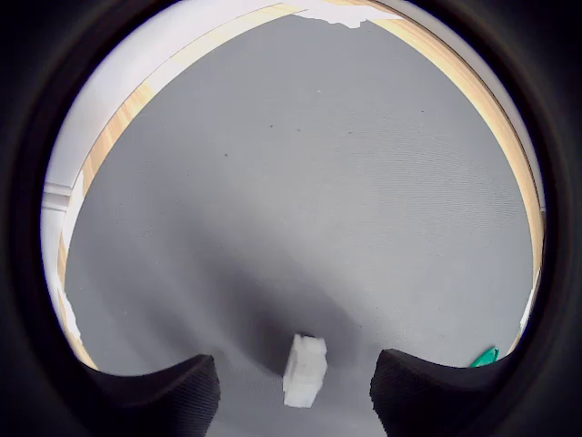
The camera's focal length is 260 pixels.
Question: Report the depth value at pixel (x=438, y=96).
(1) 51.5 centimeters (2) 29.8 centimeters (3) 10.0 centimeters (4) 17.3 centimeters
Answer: 3

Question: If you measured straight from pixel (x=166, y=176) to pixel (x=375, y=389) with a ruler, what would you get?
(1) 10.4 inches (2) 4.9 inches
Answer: 2

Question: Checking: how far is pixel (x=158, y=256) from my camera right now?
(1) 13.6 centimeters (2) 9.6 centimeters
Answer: 2

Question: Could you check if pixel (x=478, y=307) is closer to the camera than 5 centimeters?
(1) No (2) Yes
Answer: 1

